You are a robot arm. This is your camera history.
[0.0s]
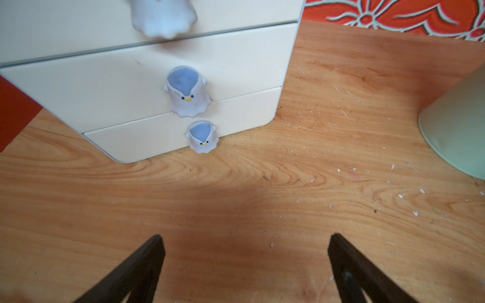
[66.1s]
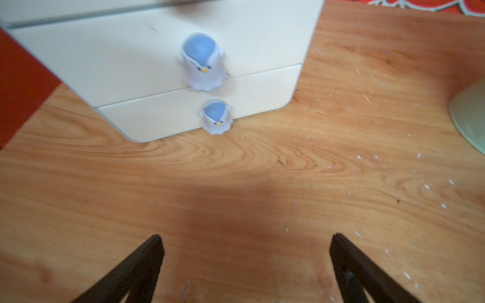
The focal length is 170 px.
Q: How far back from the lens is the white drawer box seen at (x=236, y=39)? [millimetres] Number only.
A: 112
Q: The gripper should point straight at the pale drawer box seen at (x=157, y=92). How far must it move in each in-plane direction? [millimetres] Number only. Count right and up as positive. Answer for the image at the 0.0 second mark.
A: -63, +66
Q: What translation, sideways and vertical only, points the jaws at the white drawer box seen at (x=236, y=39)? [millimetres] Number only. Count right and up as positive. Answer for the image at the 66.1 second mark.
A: -6, +96
